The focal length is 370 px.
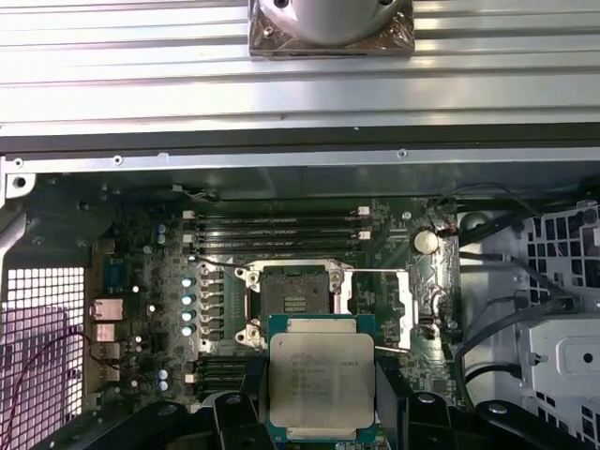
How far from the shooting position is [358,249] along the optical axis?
321 millimetres

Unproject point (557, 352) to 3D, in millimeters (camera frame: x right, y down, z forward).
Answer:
(165, 78, 233)

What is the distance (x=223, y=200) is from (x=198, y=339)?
0.403 feet

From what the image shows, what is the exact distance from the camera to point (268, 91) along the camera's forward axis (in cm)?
34.8

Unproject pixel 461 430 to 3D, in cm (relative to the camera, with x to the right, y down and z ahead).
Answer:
(4.7, 5.8, 10.6)

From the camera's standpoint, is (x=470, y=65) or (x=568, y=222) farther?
(x=470, y=65)

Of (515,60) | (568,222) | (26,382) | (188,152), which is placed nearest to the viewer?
(188,152)

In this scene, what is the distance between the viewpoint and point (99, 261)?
30.8 cm

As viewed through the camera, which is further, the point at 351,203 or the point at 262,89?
the point at 262,89

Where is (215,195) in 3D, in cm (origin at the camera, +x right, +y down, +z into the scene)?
(-7.2, -2.9, 32.6)

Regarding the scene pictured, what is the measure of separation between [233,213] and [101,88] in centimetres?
17.9

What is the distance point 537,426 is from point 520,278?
0.267 meters

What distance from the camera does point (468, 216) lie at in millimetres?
339

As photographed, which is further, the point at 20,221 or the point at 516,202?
the point at 516,202

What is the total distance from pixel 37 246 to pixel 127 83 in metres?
0.197

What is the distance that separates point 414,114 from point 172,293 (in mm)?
271

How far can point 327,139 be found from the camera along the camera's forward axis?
17.8 cm

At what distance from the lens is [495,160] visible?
0.576ft

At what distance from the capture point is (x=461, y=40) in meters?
0.348

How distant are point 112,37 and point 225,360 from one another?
12.65 inches

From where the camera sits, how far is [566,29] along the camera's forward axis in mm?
346

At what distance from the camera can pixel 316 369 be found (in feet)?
0.501

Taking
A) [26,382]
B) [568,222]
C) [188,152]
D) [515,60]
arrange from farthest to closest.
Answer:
1. [515,60]
2. [568,222]
3. [26,382]
4. [188,152]
